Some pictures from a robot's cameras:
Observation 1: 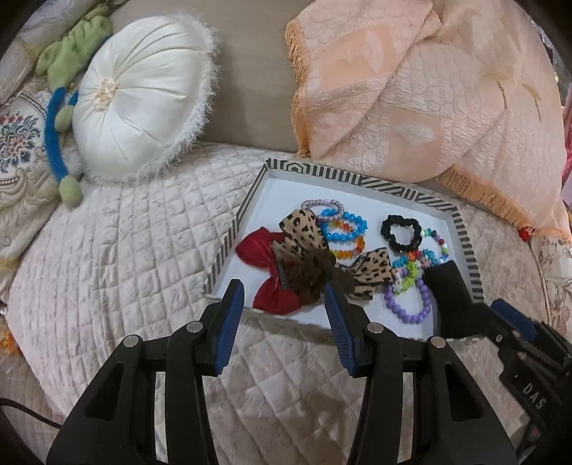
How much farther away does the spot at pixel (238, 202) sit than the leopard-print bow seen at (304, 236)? 0.087 m
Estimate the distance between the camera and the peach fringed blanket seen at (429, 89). 0.250 m
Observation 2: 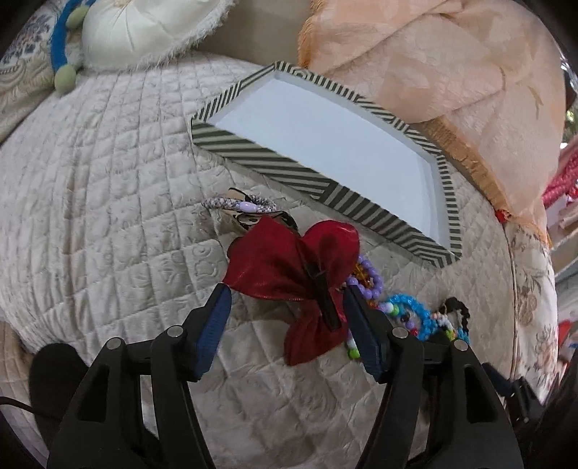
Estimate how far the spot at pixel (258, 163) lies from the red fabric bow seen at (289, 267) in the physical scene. 0.123 m
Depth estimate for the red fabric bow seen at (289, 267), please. 0.114 m
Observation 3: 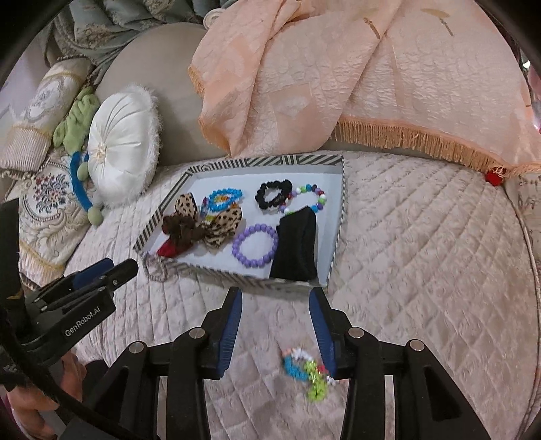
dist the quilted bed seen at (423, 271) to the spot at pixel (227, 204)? 0.307 m
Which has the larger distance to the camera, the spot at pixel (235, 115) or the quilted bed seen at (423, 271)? the spot at pixel (235, 115)
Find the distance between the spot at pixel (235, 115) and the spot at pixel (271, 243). 0.297 m
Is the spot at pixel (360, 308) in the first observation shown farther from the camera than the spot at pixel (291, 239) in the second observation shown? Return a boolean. false
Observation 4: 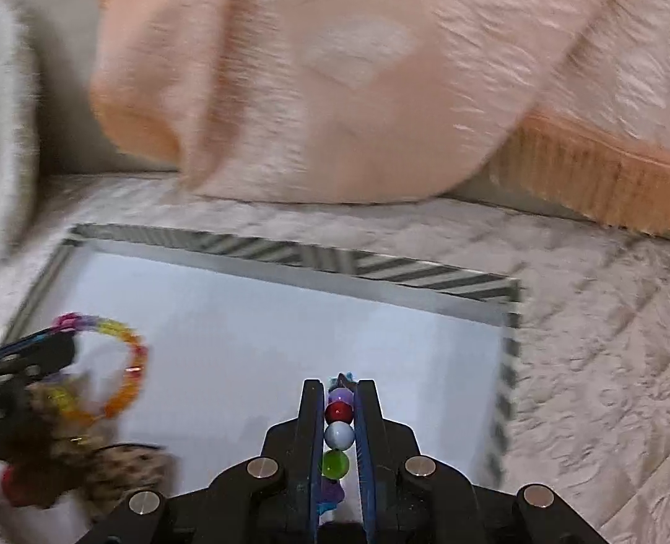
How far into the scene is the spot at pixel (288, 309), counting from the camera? 0.211 m
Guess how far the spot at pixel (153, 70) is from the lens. 0.220 m
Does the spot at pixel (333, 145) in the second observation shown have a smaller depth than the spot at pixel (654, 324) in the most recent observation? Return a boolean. false
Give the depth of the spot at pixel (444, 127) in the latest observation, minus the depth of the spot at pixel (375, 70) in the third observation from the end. -0.127 m
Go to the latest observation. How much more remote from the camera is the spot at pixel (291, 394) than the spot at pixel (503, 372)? 0.036 m
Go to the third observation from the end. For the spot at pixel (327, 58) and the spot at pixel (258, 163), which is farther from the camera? the spot at pixel (327, 58)
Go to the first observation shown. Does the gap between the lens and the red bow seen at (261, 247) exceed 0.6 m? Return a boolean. false
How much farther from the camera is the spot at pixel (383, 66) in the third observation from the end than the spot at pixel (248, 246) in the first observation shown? 0.045 m
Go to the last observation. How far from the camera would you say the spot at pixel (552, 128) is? 0.158 m
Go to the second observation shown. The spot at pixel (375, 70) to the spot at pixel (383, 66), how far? 0.018 m
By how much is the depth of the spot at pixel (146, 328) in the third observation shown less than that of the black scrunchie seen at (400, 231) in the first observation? 0.045 m
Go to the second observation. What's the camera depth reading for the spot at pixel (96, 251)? 0.135 m
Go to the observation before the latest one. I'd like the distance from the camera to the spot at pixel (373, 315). 0.191 m
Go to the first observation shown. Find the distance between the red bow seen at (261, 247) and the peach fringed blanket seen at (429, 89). 0.374 m
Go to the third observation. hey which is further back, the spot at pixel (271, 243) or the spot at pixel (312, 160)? the spot at pixel (312, 160)
